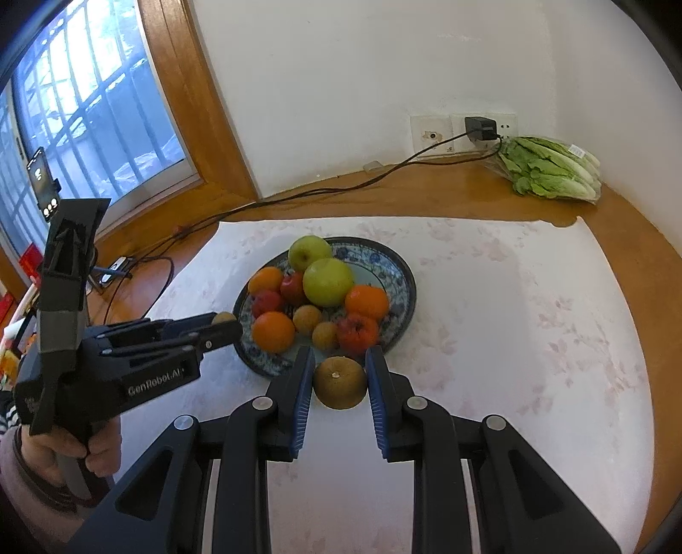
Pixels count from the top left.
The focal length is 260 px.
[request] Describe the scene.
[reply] A wooden table by a window is partly covered with a pale floral cloth, on which sits a patterned plate of assorted fruit. A gripper in front holds a small round brown fruit, while a hand at the left holds another gripper over the plate. A leafy vegetable lies near the wall, close to a black plug with cables.
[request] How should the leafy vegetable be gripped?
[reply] Gently, around the firm stalks.
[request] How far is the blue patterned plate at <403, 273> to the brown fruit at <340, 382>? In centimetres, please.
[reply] 15.8
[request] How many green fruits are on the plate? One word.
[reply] Two
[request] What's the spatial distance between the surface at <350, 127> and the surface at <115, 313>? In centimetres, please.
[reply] 57.4
